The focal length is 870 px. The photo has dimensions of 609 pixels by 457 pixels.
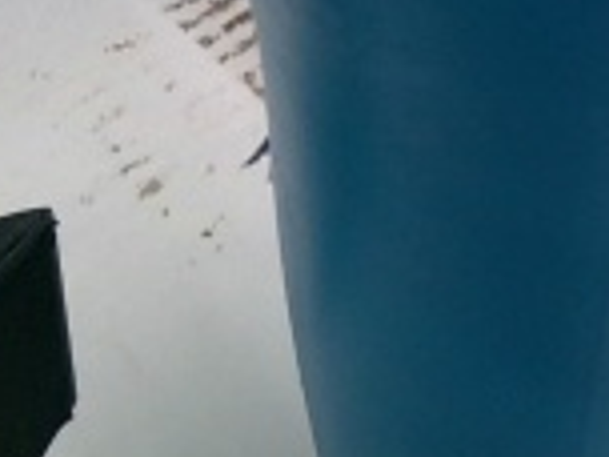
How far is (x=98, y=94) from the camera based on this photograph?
250 millimetres

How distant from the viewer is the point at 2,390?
85mm

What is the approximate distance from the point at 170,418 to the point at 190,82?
106mm

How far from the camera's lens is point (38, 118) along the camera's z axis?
246 mm

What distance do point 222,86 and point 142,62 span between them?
1.12 inches

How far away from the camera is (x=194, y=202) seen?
0.216 meters

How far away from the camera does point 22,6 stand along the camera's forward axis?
0.286 metres

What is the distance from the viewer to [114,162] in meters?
0.230

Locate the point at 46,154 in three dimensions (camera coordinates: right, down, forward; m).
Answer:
(-0.066, -0.020, 0.235)

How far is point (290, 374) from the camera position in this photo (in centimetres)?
18.0

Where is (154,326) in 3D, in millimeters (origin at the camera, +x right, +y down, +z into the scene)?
(-31, 21, 193)

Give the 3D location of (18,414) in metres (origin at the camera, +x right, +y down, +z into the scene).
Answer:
(-0.027, 0.018, 0.088)

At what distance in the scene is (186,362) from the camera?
0.609 ft

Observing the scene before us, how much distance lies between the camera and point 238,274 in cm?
19.9
